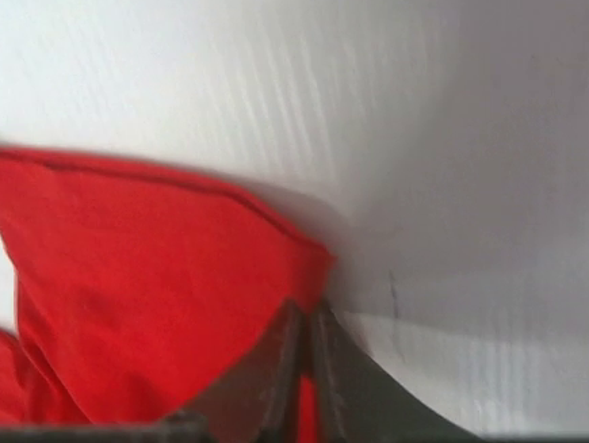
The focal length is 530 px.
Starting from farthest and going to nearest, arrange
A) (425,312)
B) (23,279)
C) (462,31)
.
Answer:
(23,279) > (425,312) > (462,31)

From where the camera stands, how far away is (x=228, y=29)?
12.9 cm

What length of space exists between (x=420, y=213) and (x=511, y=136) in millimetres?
29

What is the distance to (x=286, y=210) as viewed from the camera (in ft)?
0.48

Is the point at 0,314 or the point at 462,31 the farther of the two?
the point at 0,314

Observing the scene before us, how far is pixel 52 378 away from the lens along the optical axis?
0.24m

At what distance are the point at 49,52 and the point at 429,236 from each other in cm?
12.6

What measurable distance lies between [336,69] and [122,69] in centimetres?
6.7

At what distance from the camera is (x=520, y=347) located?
13.6 cm

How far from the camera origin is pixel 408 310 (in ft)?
0.48

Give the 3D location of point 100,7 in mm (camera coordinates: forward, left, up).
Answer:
(145, 53, 58)

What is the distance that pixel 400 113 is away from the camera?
0.12 metres

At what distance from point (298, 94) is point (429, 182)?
1.51 inches

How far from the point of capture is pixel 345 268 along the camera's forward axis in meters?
0.15

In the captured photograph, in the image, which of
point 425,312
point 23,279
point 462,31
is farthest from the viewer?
point 23,279

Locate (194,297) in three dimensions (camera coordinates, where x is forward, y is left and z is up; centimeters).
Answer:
(17.2, 3.3, -2.5)

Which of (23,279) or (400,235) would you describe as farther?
(23,279)

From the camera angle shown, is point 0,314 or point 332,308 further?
point 0,314

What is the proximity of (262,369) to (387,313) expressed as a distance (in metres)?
0.06

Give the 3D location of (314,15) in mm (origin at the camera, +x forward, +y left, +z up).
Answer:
(118, -4, 46)

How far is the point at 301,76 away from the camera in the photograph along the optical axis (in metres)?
0.13

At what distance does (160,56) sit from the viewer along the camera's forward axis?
143mm

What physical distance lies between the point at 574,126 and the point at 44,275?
18.5cm
